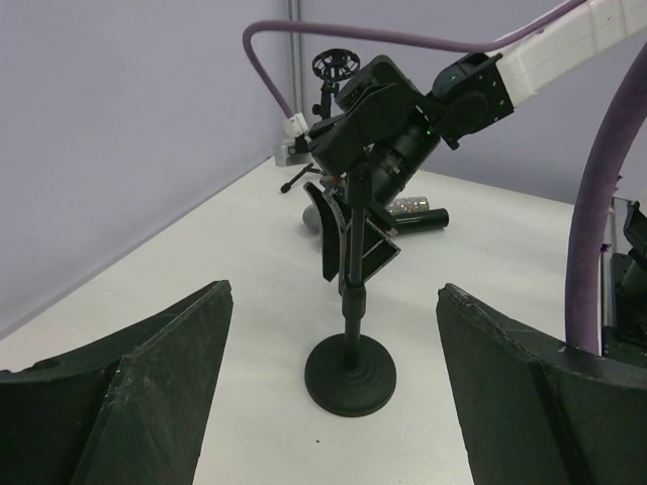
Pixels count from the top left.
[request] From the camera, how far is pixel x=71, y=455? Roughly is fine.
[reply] I'd say 0.06 metres.
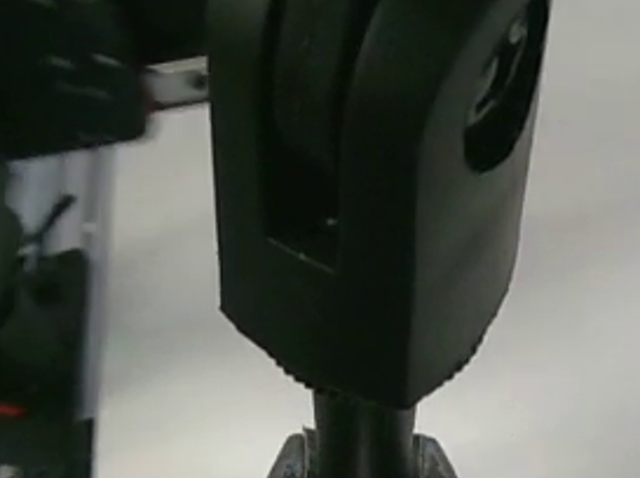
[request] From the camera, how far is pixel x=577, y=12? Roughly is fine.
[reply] I'd say 0.68 metres.
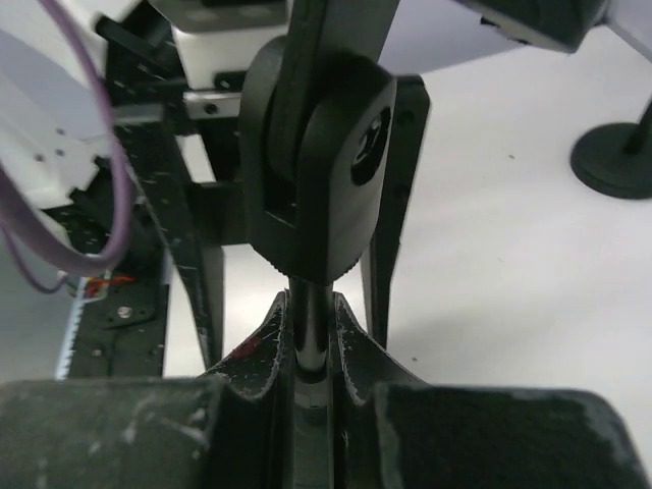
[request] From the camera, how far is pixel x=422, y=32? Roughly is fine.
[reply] I'd say 0.65 metres.
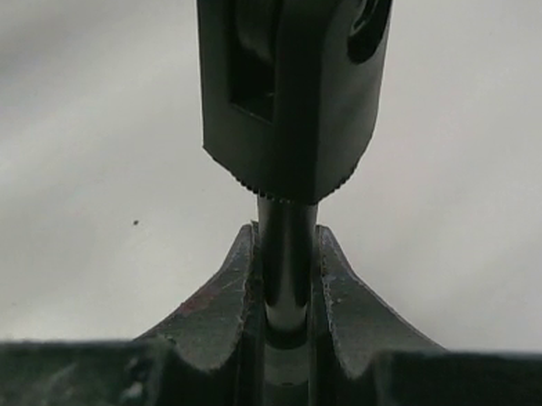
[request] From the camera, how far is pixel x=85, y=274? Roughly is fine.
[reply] I'd say 0.36 metres.
